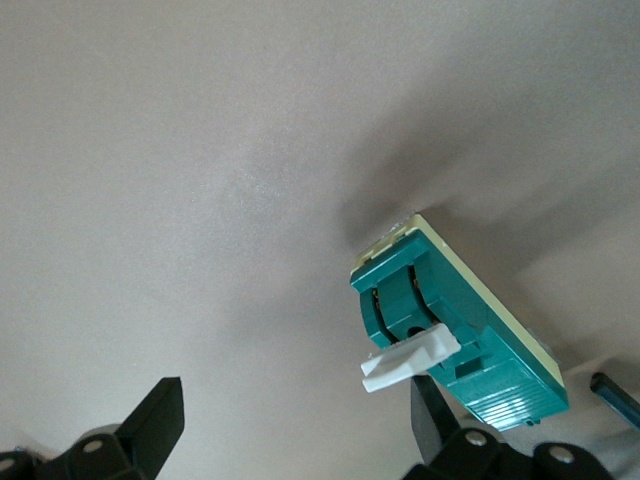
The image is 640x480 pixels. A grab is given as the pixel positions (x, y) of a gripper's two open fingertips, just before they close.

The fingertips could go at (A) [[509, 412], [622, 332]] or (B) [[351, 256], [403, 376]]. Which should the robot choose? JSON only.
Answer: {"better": "B", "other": "off_balance"}

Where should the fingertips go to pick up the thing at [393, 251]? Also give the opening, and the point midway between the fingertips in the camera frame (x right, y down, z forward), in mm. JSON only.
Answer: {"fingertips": [[430, 374], [511, 290]], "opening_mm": 69, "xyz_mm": [74, 48, 197]}

